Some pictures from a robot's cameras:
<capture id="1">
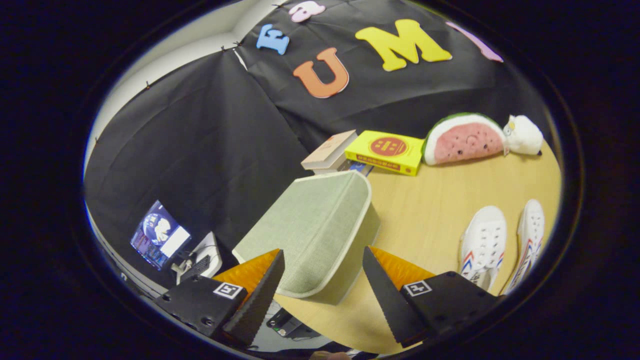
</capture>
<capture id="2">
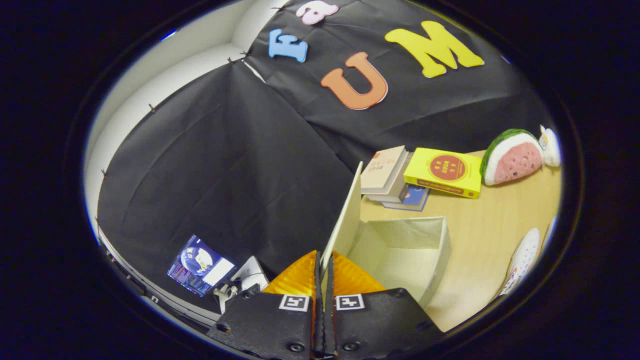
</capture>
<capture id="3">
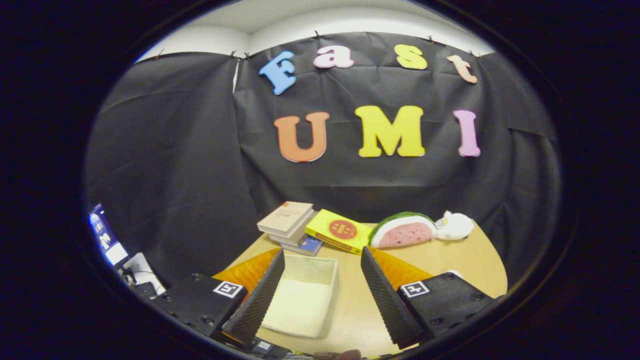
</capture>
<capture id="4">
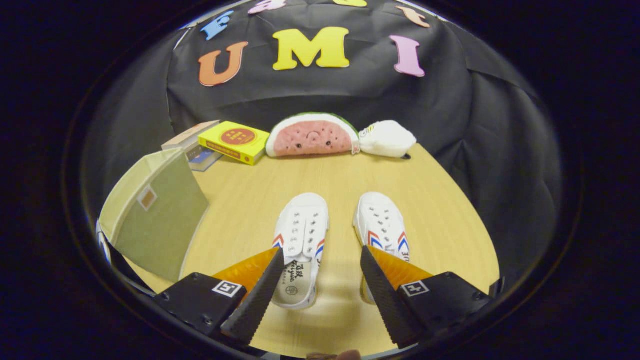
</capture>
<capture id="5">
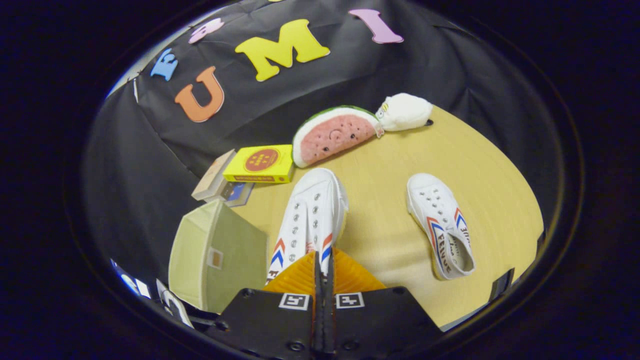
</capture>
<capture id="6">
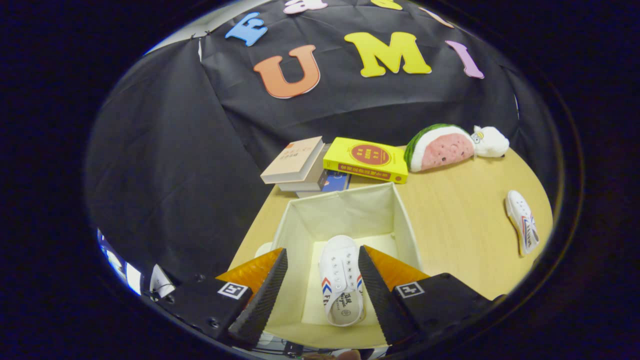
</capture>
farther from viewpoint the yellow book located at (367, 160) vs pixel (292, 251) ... the yellow book located at (367, 160)
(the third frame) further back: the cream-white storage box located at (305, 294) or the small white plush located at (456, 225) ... the small white plush
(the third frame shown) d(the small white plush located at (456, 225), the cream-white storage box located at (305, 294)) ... 66.7 centimeters
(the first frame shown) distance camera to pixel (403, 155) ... 46.0 centimeters
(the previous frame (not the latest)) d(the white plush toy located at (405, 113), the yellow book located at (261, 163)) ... 50.2 centimeters
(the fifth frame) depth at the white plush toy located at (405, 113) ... 39.1 centimeters
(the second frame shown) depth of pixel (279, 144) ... 87.6 centimeters
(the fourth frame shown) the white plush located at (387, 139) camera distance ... 45.4 centimeters
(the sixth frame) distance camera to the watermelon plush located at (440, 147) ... 39.6 centimeters
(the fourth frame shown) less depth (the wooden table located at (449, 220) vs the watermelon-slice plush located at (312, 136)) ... the wooden table
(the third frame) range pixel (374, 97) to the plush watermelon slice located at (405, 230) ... 76.0 centimeters
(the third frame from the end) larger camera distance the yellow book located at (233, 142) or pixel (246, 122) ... pixel (246, 122)
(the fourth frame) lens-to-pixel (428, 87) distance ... 51.8 centimeters
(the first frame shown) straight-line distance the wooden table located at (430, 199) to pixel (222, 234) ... 113.2 centimeters
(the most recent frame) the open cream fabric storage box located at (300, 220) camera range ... 29.9 centimeters
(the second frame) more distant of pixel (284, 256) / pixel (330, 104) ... pixel (284, 256)
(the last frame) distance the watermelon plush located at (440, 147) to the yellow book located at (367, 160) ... 24.8 centimeters
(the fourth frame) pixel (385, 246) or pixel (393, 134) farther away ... pixel (393, 134)
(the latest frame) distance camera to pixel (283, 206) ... 54.5 centimeters
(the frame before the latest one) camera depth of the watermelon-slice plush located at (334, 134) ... 44.6 centimeters
